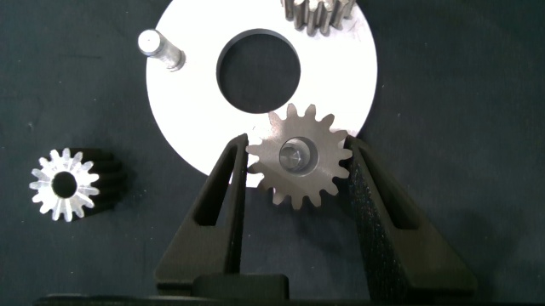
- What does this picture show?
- A black two-fingered gripper holds a metal gear over a pale round plate, with more gears nearby.
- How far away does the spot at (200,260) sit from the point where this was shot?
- Approx. 2.7 inches
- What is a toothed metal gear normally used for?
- It transfers rotation and force to another part by meshing teeth.
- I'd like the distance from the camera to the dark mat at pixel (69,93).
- Approx. 7.0 inches
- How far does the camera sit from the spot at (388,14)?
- Approx. 6.4 inches
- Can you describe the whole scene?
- Two black gripper fingers hold a metal gear over the lower edge of a pale round plate with a large central hole. The plate has an exposed metal pin on its left and another gear near the top of the view. A separate gear stands to the left on the dark surface.
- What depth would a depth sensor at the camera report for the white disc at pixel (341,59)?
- Approx. 6.2 inches
